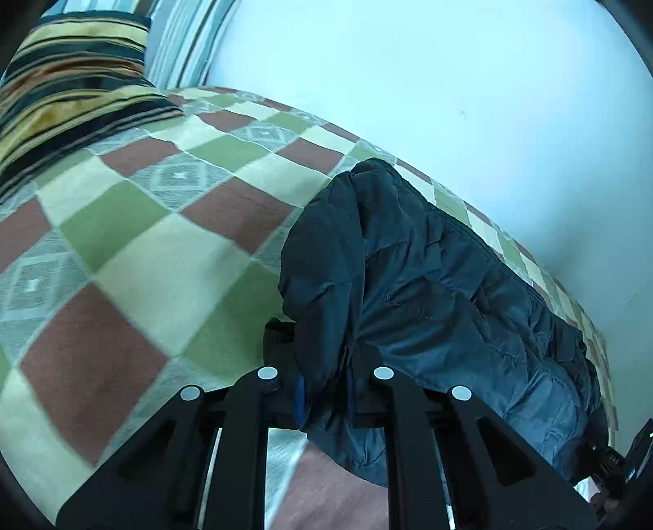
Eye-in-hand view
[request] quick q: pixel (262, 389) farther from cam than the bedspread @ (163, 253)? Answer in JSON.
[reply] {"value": false}
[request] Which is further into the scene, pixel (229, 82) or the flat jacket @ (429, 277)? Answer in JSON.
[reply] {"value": "pixel (229, 82)"}
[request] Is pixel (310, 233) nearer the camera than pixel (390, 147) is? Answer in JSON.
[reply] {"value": true}
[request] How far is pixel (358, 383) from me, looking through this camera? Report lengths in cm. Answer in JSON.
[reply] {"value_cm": 7.2}
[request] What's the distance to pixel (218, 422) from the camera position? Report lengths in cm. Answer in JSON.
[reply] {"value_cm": 6.0}
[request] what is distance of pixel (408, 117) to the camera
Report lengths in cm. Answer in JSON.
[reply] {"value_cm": 53.1}
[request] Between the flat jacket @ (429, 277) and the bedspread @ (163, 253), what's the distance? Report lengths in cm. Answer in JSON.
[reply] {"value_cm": 23.8}
